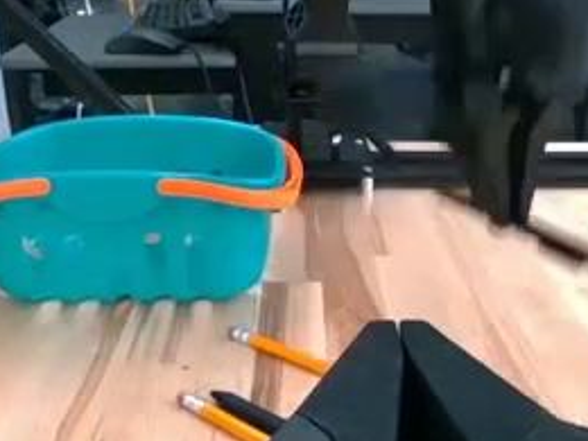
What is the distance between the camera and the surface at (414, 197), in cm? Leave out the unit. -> 72.7
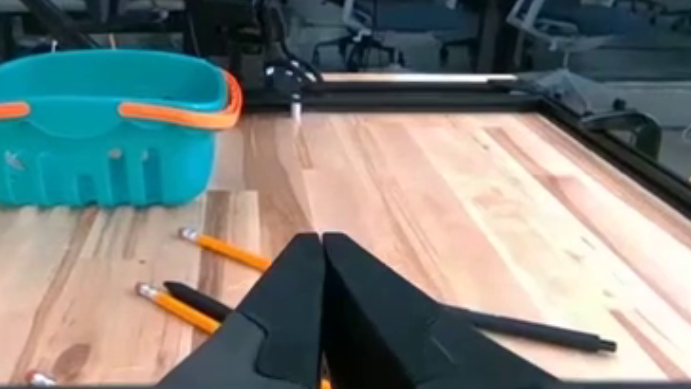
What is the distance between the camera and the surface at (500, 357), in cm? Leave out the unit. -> 6.7
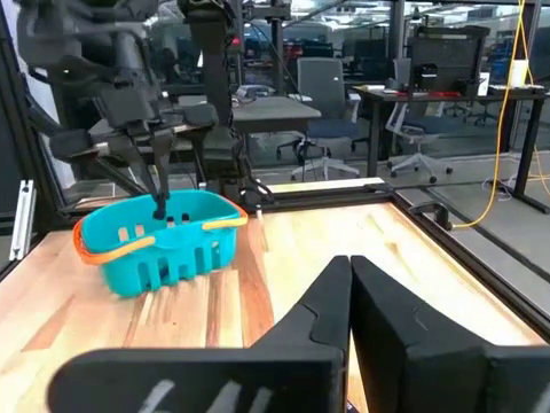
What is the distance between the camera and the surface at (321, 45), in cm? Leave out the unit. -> 369.1
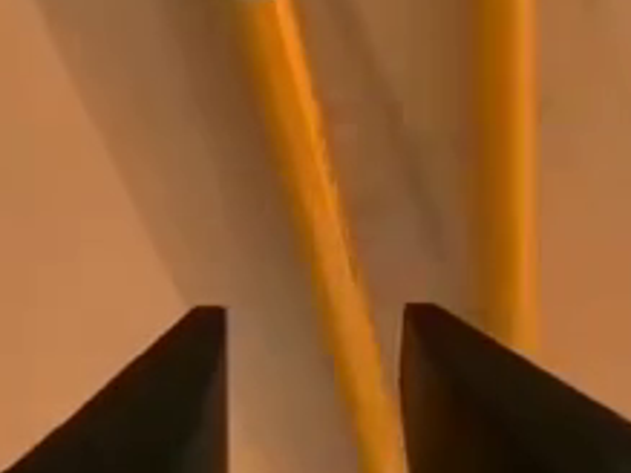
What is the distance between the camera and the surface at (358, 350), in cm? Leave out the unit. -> 16.3
